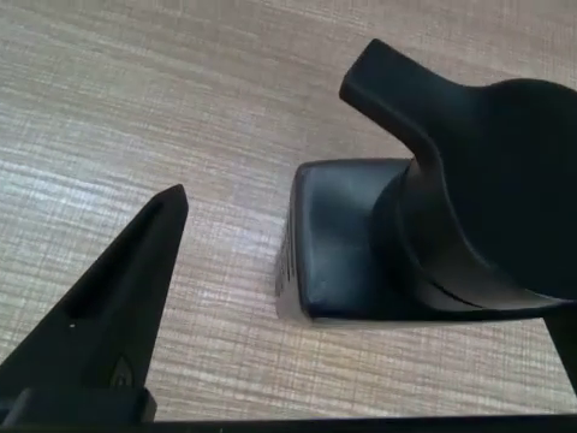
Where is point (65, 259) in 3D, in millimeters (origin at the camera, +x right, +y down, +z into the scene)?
(-94, 18, 170)

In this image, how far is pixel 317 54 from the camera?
0.204 meters

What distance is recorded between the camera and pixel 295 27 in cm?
20.6

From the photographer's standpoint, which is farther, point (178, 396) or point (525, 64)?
point (525, 64)

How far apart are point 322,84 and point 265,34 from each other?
0.040 metres

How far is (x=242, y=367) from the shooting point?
0.545ft

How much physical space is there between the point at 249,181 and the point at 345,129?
0.181 feet

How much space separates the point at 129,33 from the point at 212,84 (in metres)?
0.048

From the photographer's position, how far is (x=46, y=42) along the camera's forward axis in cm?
19.1

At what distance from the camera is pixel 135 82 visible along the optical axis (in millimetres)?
191

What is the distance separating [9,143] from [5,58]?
4.3 centimetres

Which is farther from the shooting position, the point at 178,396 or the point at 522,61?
the point at 522,61

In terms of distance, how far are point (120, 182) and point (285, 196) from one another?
74mm

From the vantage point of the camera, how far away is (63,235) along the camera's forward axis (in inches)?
6.77

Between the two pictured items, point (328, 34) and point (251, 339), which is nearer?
point (251, 339)

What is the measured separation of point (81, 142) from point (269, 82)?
0.303ft

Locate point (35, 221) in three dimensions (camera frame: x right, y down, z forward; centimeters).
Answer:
(-10.8, 0.2, 17.2)

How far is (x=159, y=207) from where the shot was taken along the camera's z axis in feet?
0.354

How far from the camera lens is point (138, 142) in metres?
0.185

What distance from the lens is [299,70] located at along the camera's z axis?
0.201m

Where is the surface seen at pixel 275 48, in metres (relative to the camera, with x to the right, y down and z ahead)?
(-0.006, -0.087, 0.202)
